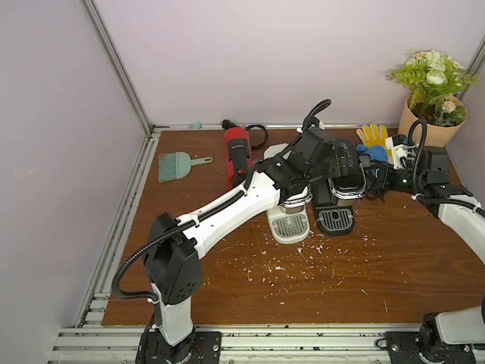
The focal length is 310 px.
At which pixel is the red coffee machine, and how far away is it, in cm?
(238, 145), 91.3 cm
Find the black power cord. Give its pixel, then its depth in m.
(225, 124), 1.242 m
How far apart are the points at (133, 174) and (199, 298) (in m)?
0.567
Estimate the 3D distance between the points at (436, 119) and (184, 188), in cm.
89.8
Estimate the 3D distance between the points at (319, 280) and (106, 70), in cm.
92.5
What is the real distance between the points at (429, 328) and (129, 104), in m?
1.143
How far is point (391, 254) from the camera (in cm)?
90.1
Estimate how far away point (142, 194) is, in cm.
105.0
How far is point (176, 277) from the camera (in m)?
0.452
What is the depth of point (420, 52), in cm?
94.4
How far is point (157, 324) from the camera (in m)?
0.586
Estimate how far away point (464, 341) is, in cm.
57.6
